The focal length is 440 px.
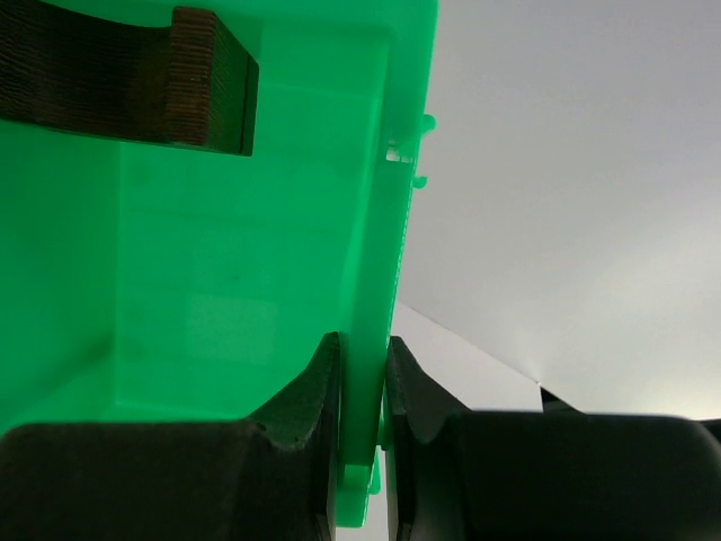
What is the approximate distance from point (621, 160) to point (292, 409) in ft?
1.80

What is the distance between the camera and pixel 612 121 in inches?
18.87

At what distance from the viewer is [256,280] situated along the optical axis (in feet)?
0.69

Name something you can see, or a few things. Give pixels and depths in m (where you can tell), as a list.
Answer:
- dark brown block (124,73)
- green plastic bin (203,293): 0.213 m

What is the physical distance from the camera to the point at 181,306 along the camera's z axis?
8.47 inches

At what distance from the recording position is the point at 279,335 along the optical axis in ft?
0.71

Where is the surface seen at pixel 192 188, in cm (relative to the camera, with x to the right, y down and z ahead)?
(-8.1, -4.1, 20.2)

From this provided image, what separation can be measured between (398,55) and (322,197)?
0.11 m

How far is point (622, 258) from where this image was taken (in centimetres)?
60.7

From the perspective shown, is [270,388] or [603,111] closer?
[270,388]

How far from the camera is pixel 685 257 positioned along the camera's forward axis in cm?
58.6

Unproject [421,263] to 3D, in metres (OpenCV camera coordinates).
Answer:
(0.082, -0.022, 0.697)

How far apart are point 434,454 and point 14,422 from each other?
19.5 centimetres

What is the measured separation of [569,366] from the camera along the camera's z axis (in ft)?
2.66

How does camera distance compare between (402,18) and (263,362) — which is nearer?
(402,18)

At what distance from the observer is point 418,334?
770mm

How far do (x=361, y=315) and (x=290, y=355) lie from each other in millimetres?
115

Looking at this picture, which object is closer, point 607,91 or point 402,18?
point 402,18
